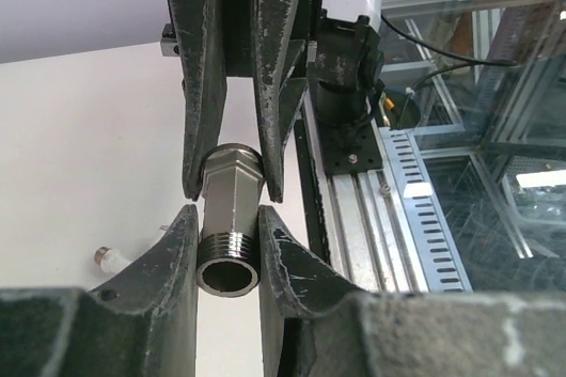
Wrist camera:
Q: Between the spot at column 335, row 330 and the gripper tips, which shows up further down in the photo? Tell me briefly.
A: The spot at column 335, row 330 is further down in the photo.
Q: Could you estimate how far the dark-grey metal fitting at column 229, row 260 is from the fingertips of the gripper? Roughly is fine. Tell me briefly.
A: Approximately 3 cm.
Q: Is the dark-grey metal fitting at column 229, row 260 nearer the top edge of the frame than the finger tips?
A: No.
